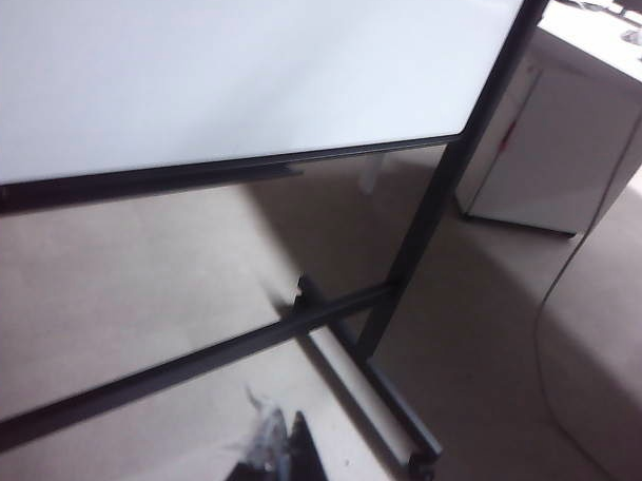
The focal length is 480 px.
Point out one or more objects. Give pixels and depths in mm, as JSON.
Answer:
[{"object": "white cabinet", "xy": [555, 142], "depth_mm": 1614}]

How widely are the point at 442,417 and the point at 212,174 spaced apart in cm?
91.3

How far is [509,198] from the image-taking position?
1783 mm

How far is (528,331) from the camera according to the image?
56.99 inches

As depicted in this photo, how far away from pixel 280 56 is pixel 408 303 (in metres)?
1.07

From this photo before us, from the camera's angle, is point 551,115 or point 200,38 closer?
point 200,38

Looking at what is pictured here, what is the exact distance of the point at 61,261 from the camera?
132.9 centimetres

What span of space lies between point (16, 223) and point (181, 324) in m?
0.61

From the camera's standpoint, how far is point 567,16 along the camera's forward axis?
4.275 feet

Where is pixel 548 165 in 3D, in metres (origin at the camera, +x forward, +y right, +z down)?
(1.676, 0.803, -0.266)

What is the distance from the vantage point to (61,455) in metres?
0.93

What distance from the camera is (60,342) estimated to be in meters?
1.14

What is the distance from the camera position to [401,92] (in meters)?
0.59

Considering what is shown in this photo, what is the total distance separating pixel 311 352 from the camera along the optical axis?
1216 millimetres

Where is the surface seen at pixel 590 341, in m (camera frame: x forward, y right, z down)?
(1.481, 0.840, 0.314)

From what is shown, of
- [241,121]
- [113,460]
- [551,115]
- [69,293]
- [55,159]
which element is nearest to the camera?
[55,159]

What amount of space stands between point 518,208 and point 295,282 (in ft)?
3.11

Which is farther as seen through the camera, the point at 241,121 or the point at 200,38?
the point at 241,121
